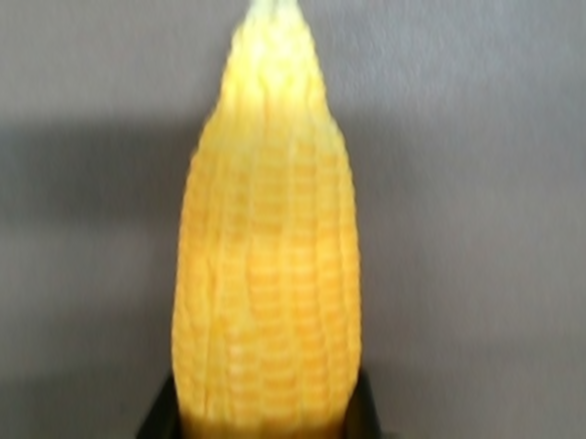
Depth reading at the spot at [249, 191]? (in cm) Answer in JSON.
{"result_cm": 12.5}
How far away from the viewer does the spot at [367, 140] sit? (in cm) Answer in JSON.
{"result_cm": 14.7}
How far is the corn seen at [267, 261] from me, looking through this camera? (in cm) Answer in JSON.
{"result_cm": 12.5}
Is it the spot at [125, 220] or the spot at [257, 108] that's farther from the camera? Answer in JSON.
{"result": "spot at [125, 220]"}
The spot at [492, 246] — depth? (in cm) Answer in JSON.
{"result_cm": 15.3}
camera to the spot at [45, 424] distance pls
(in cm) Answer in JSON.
{"result_cm": 16.4}
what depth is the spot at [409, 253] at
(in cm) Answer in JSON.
{"result_cm": 15.3}
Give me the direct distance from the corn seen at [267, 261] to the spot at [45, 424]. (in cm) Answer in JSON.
{"result_cm": 8.8}
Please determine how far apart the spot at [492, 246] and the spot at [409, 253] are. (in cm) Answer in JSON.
{"result_cm": 2.2}
